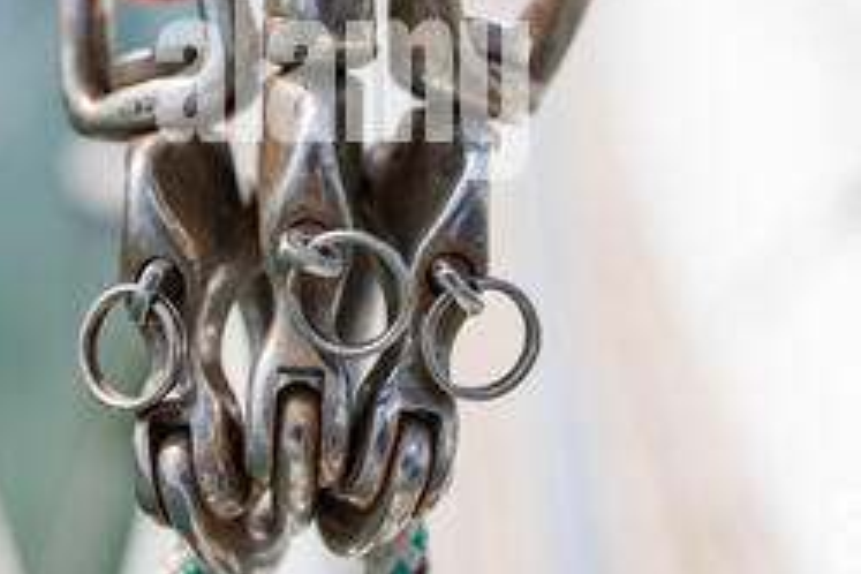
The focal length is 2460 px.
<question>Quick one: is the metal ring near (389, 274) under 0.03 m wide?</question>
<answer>Yes.</answer>
